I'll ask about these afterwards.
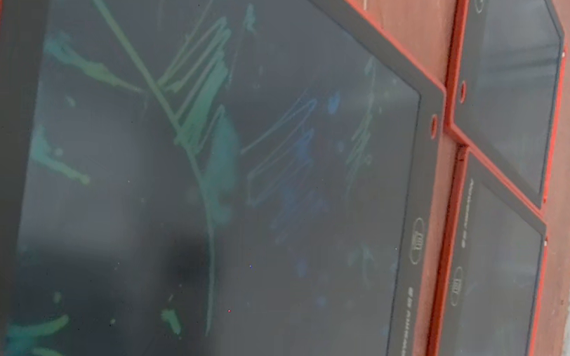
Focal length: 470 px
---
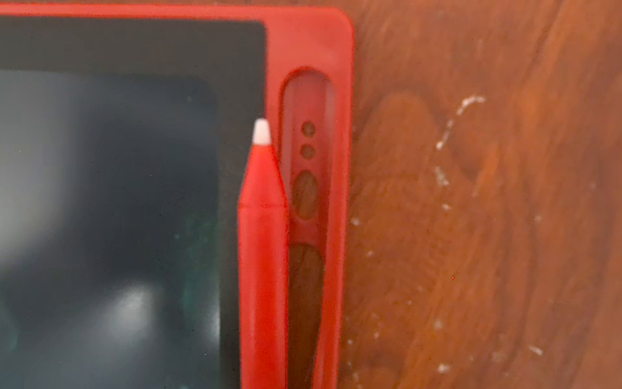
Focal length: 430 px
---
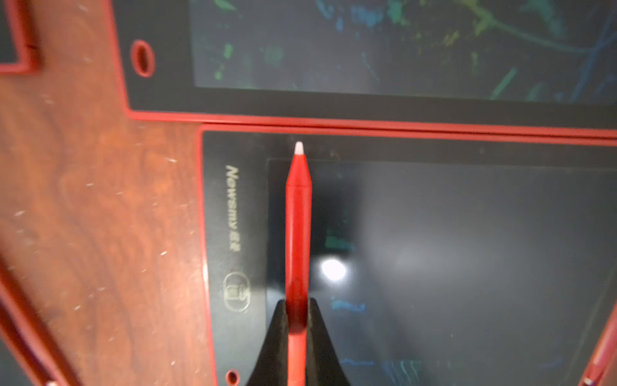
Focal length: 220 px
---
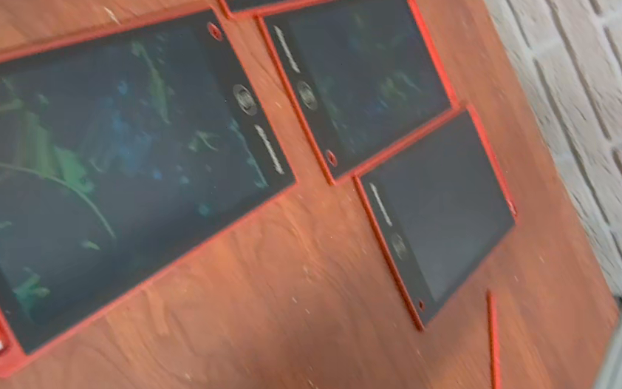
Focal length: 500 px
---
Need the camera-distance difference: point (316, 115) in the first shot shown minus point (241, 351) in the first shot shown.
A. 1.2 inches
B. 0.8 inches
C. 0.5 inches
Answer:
A.
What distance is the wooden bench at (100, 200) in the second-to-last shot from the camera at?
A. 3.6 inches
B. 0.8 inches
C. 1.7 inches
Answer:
A.
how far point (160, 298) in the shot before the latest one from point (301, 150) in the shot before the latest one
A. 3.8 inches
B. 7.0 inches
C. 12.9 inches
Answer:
A.
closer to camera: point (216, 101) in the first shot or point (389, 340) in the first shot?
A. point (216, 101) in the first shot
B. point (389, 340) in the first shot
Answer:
A.
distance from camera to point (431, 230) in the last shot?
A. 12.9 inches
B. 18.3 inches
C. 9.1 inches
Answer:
B.
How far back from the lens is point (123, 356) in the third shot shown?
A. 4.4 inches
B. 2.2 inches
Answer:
A.
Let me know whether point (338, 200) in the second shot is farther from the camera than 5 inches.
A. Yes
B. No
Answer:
B.
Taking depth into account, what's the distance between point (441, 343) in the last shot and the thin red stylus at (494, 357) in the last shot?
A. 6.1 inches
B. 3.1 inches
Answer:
B.
